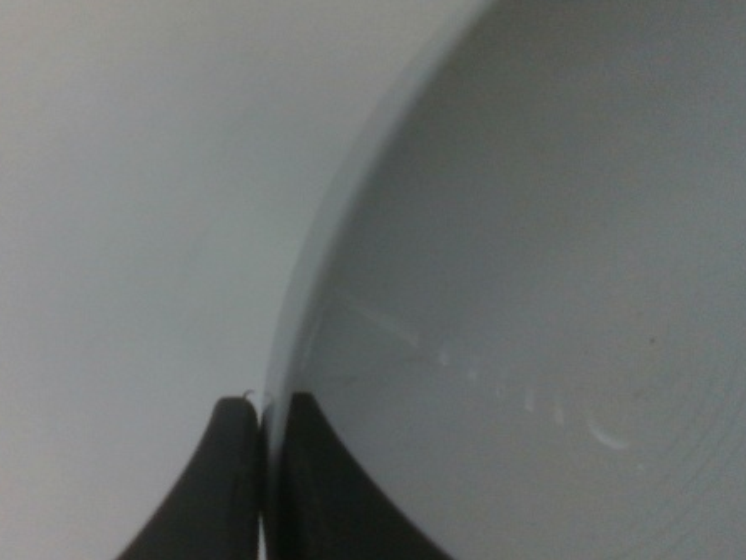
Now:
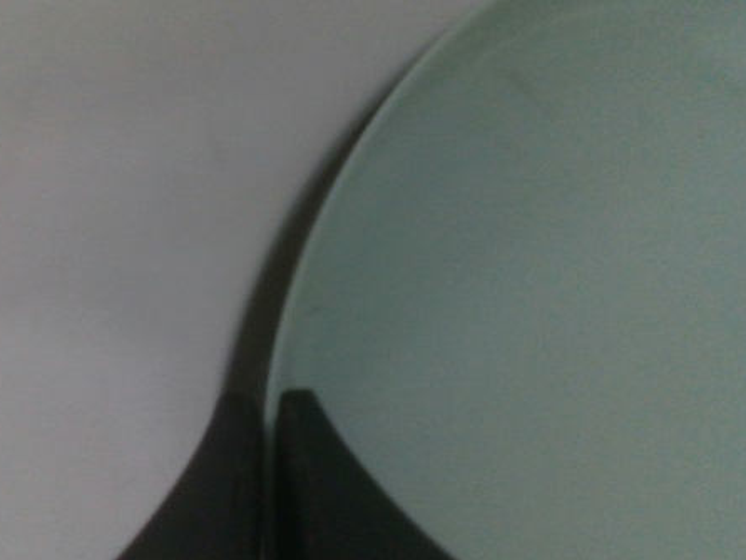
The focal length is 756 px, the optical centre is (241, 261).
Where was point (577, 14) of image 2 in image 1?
out of view
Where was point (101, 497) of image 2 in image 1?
[349, 79]
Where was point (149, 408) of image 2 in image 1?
[381, 37]
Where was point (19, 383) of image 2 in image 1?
[317, 5]
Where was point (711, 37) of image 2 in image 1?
out of view
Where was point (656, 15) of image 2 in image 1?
out of view
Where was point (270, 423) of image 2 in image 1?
on the gripper
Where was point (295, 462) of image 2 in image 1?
on the gripper
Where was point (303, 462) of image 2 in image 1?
on the gripper
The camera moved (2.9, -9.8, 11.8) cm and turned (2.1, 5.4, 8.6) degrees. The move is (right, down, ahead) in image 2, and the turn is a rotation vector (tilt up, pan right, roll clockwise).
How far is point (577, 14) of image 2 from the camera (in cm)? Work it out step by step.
In image 1: out of view, so can't triangulate
Depth by eye ≈ 16.0 cm
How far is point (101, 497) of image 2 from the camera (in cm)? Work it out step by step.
In image 1: (349, 79)
Lens distortion: small
Corrected for the turn = (349, 79) rotated by (-2.1, -5.4, -8.6) degrees = (251, 101)
Parallax in y = 101 - 497 = -396 px
Pixels from centre = 101 - 261 = -160 px
Depth = (focal length × move down - pixels from centre × move ahead) / parallax = (756 × (-9.8) - (-160) × 11.8) / (-396) = (-7408.8 - (-1888)) / (-396) = -5520.8 / (-396) = 13.9 cm
